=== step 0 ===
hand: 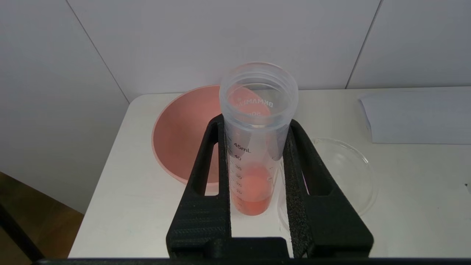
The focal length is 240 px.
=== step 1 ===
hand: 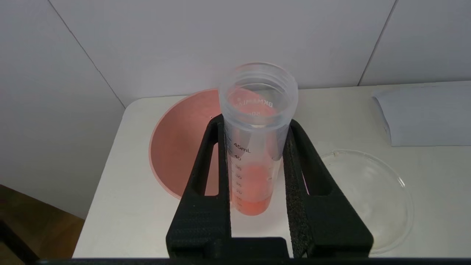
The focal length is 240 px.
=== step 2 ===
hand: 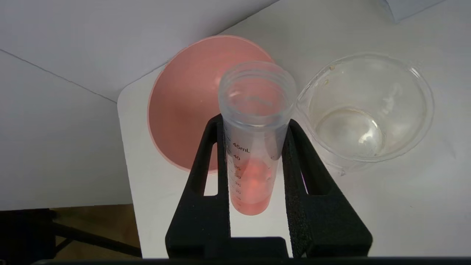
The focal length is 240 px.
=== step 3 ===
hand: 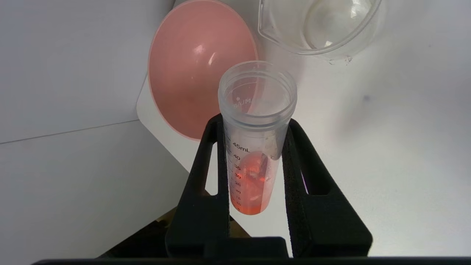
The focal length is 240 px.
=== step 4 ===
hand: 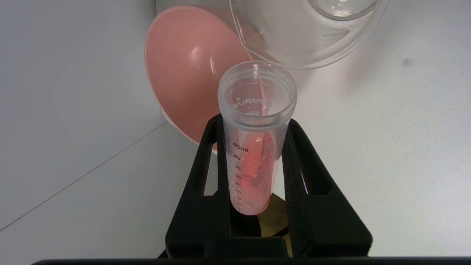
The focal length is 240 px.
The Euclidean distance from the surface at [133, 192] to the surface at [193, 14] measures 36.8 cm.
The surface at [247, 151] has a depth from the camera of 11.4 cm.
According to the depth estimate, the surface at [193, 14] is 20.8 cm from the camera.
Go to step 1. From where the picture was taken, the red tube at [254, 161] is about 11.7 cm away.
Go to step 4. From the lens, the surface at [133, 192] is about 45.6 cm away.
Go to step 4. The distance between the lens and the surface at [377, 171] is 25.5 cm.
